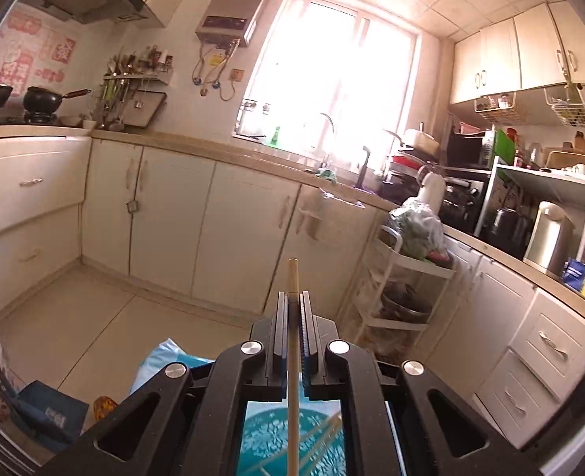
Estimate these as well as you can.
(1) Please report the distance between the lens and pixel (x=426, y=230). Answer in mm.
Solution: 811
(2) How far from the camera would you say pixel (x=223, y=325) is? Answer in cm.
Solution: 110.1
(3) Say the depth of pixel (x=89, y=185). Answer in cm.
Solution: 89.4
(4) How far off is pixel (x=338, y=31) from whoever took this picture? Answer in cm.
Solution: 129.6
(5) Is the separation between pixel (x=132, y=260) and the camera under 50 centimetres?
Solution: no
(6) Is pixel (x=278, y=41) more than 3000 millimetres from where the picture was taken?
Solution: no
